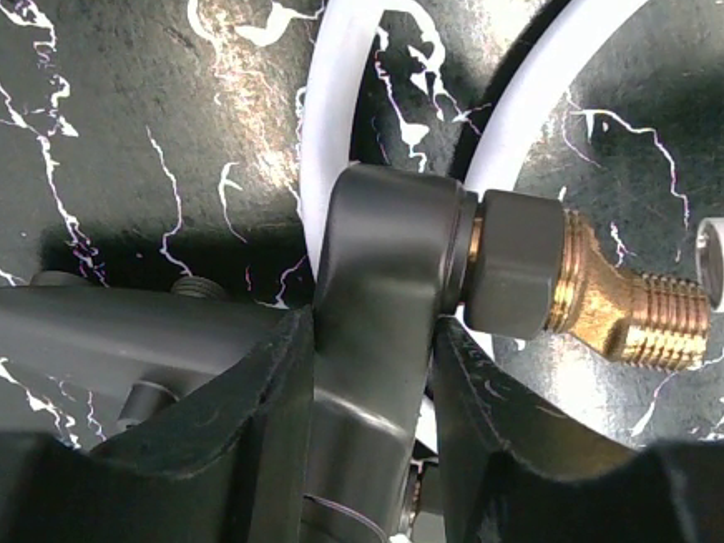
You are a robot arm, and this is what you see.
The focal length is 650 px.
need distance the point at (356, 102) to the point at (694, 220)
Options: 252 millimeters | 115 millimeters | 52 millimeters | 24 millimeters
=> 115 millimeters
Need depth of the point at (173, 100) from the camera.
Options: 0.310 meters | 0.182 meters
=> 0.182 meters
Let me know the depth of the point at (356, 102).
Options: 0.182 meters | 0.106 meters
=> 0.182 meters
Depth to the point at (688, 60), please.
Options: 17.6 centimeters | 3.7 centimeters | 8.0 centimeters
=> 17.6 centimeters
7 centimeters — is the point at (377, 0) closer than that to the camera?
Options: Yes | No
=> No
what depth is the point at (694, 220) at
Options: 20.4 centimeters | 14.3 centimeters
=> 20.4 centimeters
